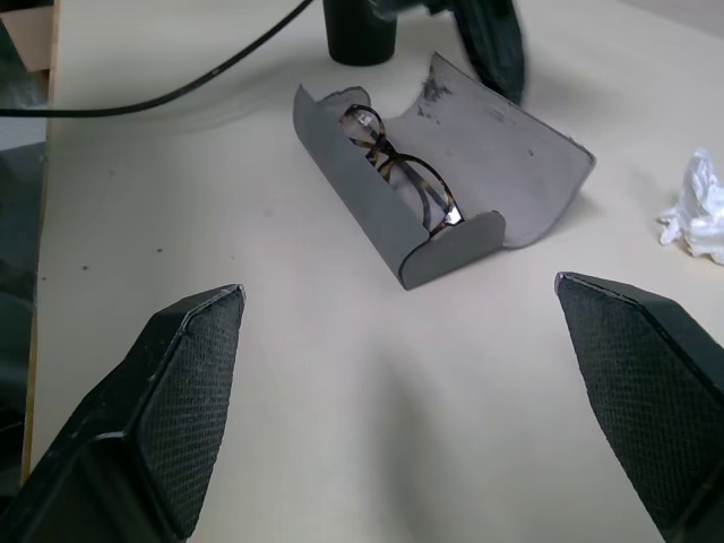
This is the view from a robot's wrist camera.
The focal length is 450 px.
[INFO] the tall black tapered plastic cup at (359, 32) depth: 36.2 cm.
[INFO] deeper of the spot at pixel (344, 19) and the spot at pixel (93, 273): The spot at pixel (344, 19).
[INFO] the spot at pixel (227, 276) distance to camera: 22.1 cm.
[INFO] the spot at pixel (310, 325) to the tall black tapered plastic cup at (359, 32) straight line: 27.4 cm.
